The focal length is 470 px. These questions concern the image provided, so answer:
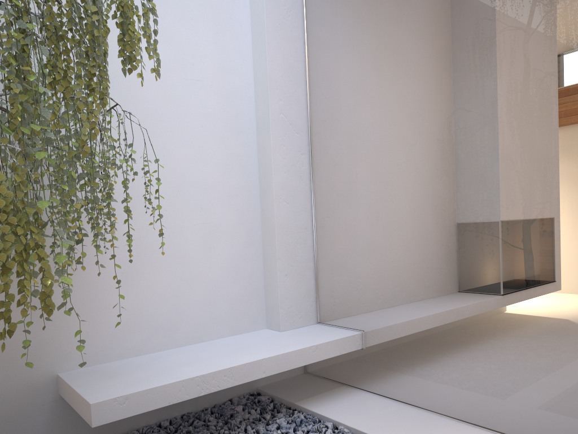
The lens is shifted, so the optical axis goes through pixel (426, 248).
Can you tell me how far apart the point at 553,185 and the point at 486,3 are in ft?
3.10

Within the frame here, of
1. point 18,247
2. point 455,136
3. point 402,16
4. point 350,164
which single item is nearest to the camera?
point 18,247

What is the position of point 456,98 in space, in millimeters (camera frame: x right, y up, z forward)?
(156, 758, 2392)

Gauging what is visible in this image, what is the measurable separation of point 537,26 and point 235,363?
7.09ft

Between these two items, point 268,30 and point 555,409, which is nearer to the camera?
point 555,409

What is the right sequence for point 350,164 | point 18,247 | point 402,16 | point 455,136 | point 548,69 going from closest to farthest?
1. point 18,247
2. point 548,69
3. point 455,136
4. point 402,16
5. point 350,164

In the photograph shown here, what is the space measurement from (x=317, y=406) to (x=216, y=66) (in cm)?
222

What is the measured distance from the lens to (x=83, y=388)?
85.6 inches

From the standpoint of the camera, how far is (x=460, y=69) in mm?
2364

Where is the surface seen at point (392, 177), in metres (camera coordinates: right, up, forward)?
(-0.19, 0.42, 2.75)

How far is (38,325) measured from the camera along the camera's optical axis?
2376mm

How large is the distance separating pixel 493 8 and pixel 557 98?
1.90ft

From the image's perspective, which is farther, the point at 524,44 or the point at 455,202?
the point at 455,202

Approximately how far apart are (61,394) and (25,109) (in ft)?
5.08

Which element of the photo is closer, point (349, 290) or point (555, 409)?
point (555, 409)

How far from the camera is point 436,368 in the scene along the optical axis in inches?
103

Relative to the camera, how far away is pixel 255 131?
320 centimetres

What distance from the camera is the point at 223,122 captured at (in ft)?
9.97

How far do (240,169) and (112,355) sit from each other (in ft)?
4.31

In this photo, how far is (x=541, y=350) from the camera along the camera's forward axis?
2155 millimetres

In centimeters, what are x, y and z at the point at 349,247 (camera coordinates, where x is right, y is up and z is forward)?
(-47, 1, 306)

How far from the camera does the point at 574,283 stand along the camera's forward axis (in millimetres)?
2024

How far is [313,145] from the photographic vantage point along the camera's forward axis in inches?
128
